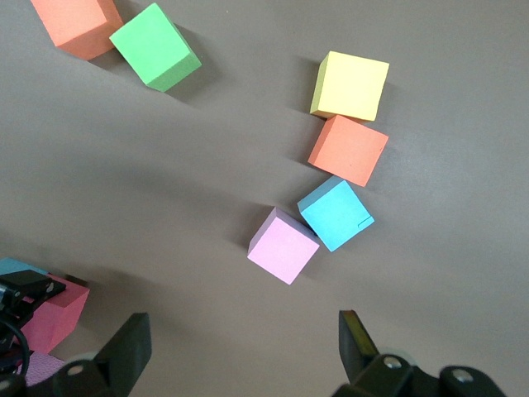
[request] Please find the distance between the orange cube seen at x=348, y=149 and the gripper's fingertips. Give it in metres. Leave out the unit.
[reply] 0.236
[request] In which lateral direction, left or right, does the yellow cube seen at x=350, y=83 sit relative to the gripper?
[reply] right
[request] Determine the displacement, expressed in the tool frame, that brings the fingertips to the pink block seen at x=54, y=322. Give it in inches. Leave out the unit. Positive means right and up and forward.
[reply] (-9.3, -4.2, +7.8)
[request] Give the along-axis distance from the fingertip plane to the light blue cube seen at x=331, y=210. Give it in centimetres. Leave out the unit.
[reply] 19.7
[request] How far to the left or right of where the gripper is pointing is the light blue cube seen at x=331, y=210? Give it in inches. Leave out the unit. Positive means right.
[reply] +3.4
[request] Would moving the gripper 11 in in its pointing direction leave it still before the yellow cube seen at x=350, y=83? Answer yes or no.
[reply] No.
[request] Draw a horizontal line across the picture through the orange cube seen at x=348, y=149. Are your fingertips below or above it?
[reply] Below.
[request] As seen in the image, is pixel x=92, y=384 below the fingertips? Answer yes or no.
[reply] Yes.
